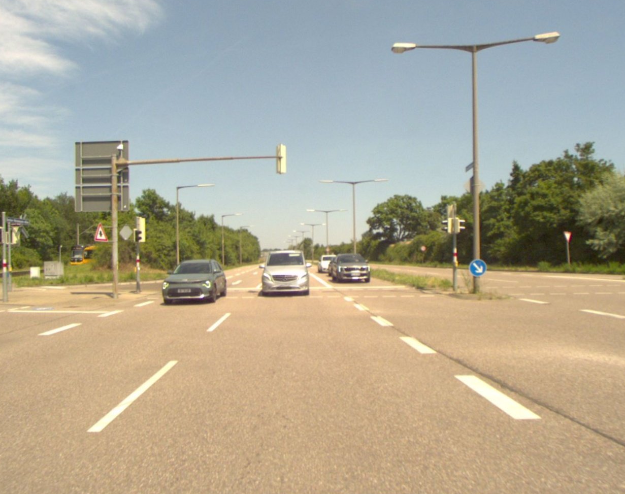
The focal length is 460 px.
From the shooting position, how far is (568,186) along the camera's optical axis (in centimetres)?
3864

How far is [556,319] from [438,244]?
5185 centimetres

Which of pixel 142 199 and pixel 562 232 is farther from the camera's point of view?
pixel 142 199

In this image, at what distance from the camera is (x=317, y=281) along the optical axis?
27893 millimetres

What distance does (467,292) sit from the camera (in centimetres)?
1822

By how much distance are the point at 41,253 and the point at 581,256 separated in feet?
230

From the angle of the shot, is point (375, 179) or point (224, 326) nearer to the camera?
point (224, 326)

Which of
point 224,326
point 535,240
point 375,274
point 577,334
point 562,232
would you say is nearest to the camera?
point 577,334

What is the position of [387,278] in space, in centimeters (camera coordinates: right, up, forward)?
(448, -193, 2834)

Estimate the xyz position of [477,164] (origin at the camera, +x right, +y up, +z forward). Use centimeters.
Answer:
(570, 285, 1661)

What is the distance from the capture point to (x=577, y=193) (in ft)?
122

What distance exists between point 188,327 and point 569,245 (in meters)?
36.3

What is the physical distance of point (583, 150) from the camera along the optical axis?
4054cm

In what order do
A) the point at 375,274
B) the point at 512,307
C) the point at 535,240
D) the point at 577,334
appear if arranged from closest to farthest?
the point at 577,334
the point at 512,307
the point at 375,274
the point at 535,240

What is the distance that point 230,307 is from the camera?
616 inches

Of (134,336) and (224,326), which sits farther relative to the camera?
(224,326)

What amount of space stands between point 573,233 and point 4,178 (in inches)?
2848

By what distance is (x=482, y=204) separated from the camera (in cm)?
5148

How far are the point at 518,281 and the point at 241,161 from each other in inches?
591

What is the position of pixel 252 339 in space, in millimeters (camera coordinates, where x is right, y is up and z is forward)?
(-1275, -1912, 9421)

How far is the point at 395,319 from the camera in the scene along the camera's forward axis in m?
11.4

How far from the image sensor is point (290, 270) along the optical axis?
60.6 feet

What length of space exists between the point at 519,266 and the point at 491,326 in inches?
1192
